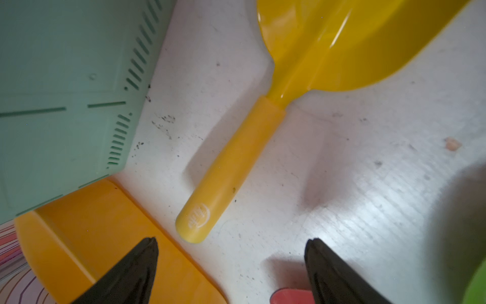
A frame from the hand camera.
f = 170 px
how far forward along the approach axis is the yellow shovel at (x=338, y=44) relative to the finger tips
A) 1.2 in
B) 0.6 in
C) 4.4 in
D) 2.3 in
A) 1.2 in
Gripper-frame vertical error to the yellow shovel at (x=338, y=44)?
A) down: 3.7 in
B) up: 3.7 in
B) up: 3.7 in
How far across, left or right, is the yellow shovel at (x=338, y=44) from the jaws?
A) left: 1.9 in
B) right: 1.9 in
B) right: 1.9 in
